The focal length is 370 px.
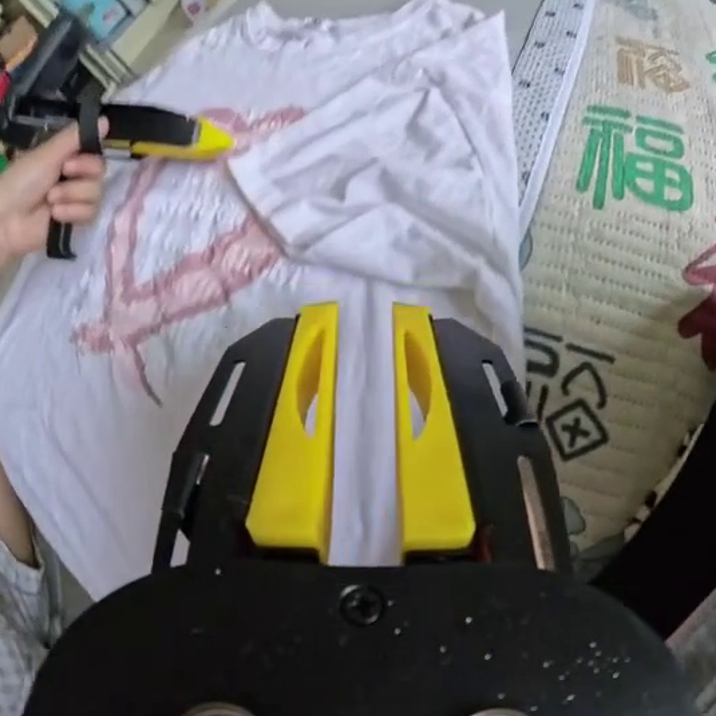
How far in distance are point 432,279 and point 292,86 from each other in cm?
24.8

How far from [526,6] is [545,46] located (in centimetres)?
7.3

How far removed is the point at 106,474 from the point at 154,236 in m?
0.211

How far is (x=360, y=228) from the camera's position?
0.235 m

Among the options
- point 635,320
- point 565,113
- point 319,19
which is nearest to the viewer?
point 635,320

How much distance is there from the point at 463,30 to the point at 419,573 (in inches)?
15.19

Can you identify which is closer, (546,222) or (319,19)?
(546,222)

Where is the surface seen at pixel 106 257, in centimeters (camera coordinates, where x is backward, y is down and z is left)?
(-31.6, -9.3, 25.2)

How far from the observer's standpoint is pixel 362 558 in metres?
0.205

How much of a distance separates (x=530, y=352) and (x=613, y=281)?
0.072 meters

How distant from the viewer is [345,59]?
280mm

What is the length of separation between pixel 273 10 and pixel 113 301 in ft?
1.371

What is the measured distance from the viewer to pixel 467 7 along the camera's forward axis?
0.244 m

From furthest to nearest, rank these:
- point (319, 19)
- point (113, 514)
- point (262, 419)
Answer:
point (319, 19) → point (113, 514) → point (262, 419)

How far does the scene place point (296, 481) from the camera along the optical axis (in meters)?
0.070

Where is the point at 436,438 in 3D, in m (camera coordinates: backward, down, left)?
(-0.076, 0.017, -0.016)

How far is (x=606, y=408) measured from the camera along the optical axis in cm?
18.8

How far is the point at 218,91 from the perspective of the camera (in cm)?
32.6

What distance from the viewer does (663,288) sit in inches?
7.27

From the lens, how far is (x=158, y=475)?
0.250m

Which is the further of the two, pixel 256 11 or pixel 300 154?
pixel 256 11

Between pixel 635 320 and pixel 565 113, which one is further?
pixel 565 113

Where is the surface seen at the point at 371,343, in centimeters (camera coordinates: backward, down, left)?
(-21.8, -0.9, -0.8)
